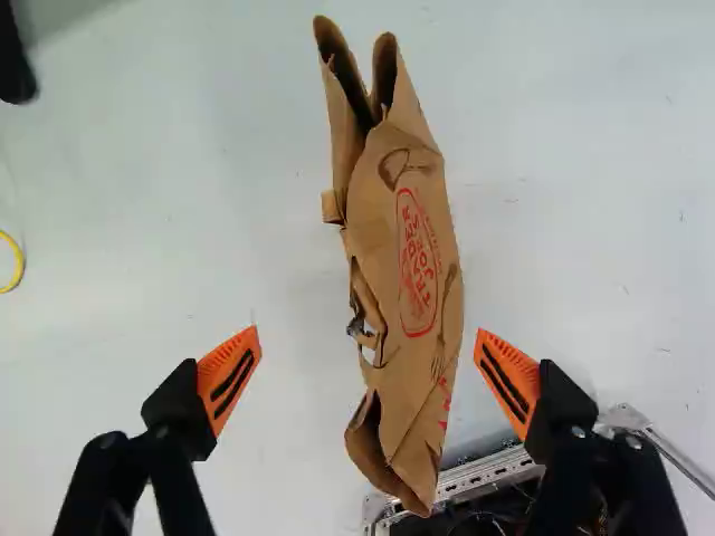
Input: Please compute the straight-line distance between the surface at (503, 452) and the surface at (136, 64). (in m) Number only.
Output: 0.985
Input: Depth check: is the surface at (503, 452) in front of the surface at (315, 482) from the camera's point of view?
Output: yes
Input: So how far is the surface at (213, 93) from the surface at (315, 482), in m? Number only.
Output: 0.835
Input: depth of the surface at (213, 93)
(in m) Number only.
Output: 0.453
